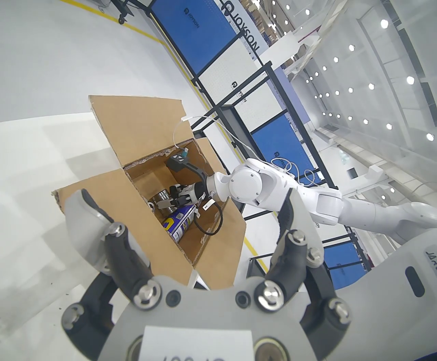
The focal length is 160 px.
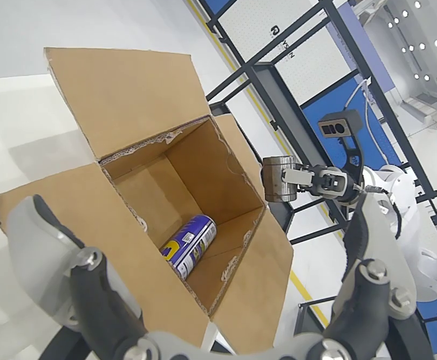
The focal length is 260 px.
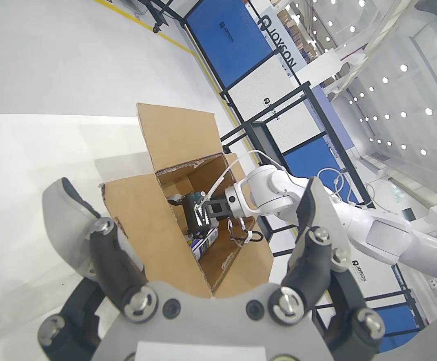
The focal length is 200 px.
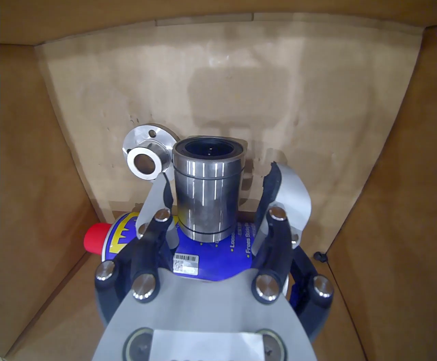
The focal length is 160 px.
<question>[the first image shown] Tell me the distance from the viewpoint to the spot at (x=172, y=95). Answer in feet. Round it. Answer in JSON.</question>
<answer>{"value_ft": 7}</answer>
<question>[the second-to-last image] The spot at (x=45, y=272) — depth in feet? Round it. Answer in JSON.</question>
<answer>{"value_ft": 1}</answer>
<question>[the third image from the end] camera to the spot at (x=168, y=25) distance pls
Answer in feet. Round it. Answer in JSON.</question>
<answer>{"value_ft": 8}</answer>
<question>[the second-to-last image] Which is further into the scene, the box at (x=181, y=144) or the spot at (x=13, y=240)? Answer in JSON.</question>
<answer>{"value": "box at (x=181, y=144)"}</answer>
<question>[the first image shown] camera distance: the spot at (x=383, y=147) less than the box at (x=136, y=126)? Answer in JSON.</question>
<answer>{"value": false}</answer>
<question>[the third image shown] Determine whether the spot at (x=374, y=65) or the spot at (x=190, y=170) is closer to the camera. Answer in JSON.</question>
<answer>{"value": "spot at (x=190, y=170)"}</answer>
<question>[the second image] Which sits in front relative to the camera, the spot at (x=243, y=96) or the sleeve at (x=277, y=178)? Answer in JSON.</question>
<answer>{"value": "sleeve at (x=277, y=178)"}</answer>
